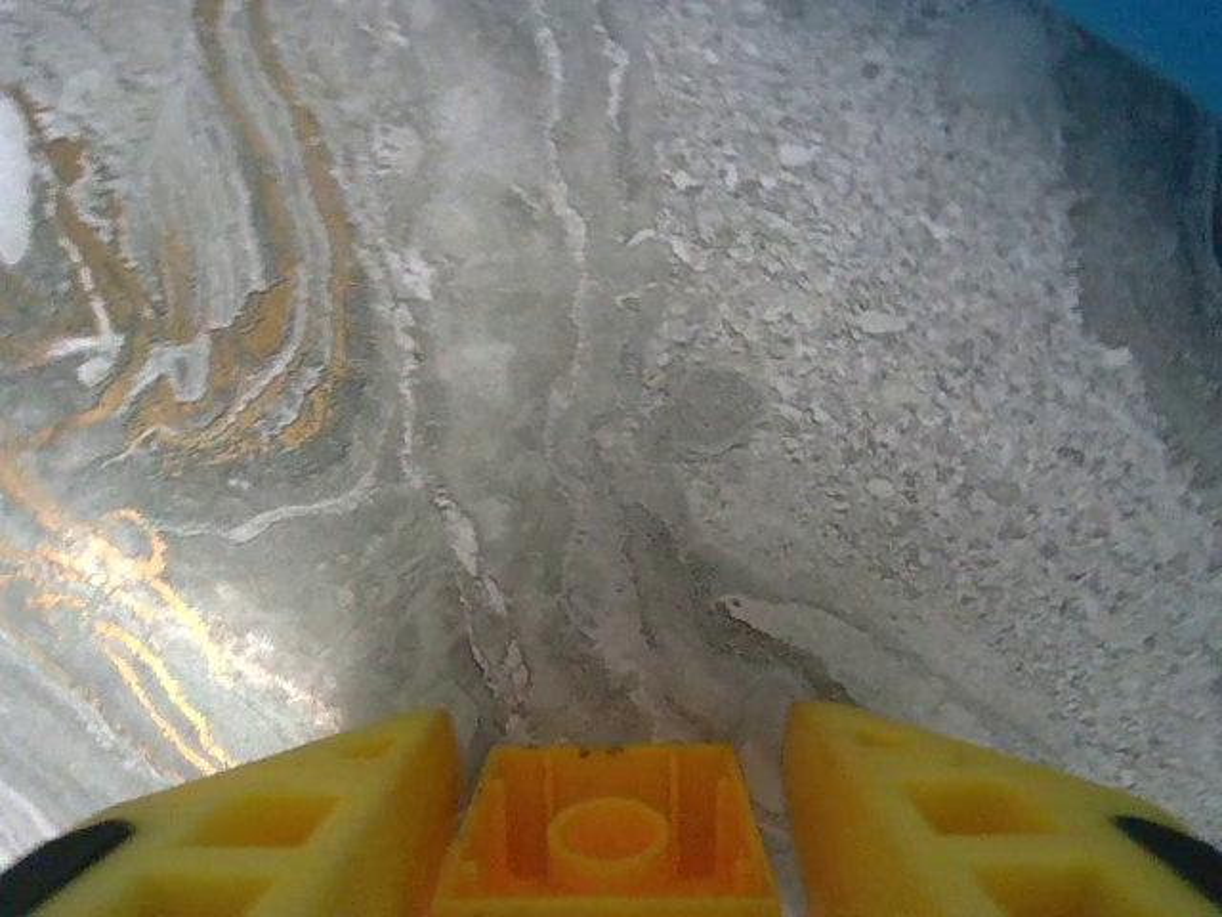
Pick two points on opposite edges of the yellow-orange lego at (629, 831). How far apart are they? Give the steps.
Physical size ≈ 3.1 cm
Opposite edges: (461, 831), (755, 831)
Size in pixels = 755 − 461 = 294 px
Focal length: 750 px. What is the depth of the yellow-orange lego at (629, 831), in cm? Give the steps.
Depth = focal length × physical size / size in pixels = 750 × 3.1 / 294 = 7.9 cm
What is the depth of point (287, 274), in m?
0.093
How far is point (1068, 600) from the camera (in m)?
0.094
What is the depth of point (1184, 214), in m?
0.090
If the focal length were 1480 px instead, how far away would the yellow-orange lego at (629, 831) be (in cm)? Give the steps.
Depth = focal length × physical size / size in pixels = 1480 × 3.1 / 294 = 15.6 cm
